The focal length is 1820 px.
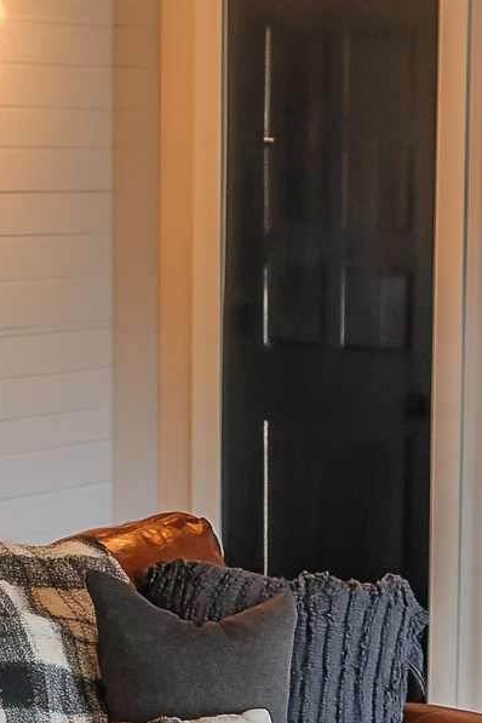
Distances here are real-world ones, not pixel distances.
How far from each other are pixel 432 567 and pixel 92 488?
1.06m

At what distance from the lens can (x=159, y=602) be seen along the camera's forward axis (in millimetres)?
3017

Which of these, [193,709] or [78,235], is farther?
[78,235]

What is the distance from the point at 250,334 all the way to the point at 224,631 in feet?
9.08

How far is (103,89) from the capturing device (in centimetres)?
549

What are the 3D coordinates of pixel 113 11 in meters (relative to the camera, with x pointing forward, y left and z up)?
(5.50, 0.38, 1.03)

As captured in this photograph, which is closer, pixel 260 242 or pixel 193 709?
pixel 193 709

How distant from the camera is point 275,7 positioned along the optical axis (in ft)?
17.8

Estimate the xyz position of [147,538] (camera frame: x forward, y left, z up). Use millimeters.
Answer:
(3252, 168, -316)

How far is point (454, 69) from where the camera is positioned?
511cm

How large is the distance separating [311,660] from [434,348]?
2.39m

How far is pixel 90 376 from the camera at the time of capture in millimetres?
5461

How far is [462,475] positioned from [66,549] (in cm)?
230

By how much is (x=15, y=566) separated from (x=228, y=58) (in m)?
2.92

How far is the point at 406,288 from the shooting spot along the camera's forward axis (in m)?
5.23

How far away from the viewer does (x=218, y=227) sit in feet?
18.1

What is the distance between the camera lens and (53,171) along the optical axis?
532 cm

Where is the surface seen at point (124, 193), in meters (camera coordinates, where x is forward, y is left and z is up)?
(5.58, 0.36, 0.51)

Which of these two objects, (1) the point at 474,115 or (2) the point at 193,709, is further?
(1) the point at 474,115

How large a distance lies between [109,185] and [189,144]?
0.27 m

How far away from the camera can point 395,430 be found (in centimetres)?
526
